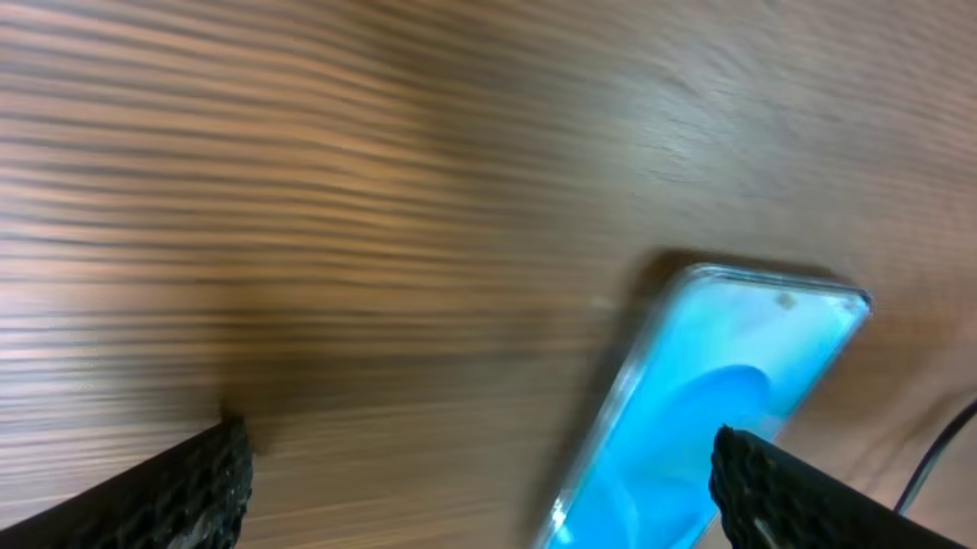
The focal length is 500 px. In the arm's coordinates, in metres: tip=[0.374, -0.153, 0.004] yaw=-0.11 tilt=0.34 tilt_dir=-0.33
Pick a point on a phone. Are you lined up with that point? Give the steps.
Phone: pixel (748, 330)
Going straight down, the gripper lands at: (458, 389)
Gap right in the picture ≈ 0.079 m
Gap up in the picture ≈ 0.000 m
Picture right, in the arm's axes = (cos(yaw), sin(yaw)) = (cos(-0.11), sin(-0.11)) = (0.994, -0.110)
Picture up, in the arm's axes = (-sin(yaw), cos(yaw)) = (0.110, 0.994)
Move = gap right · picture right + gap up · picture up = 0.079 · (0.994, -0.110) + 0.000 · (0.110, 0.994) = (0.079, -0.009) m
New position = tip + move = (0.374, -0.153) + (0.079, -0.009) = (0.453, -0.162) m
Length of the move = √(0.079² + (-0.009)²) = 0.080 m
Lined up (within 0.02 m)? 0.080 ≥ 0.02, so no
